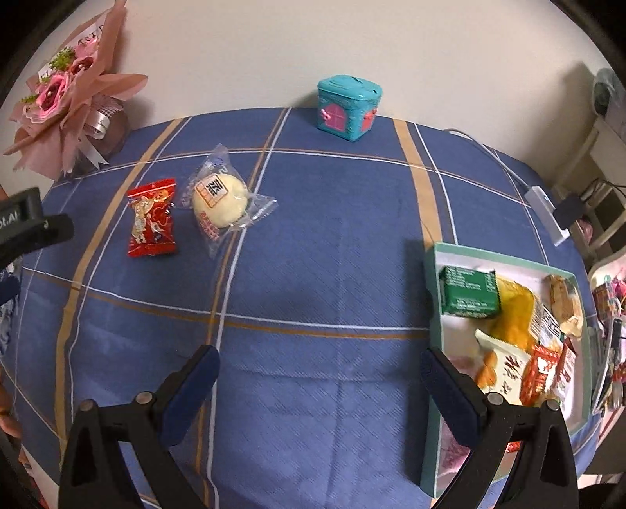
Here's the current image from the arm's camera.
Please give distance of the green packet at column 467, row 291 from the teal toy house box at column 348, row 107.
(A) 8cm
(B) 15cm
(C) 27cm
C
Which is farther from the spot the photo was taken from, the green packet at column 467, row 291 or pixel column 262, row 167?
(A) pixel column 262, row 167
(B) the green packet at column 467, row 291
A
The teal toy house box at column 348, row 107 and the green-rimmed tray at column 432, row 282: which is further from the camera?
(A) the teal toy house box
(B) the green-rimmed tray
A
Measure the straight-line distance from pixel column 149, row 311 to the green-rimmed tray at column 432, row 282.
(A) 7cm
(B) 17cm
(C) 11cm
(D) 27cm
D
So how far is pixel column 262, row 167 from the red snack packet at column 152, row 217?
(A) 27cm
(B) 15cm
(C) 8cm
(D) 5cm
B
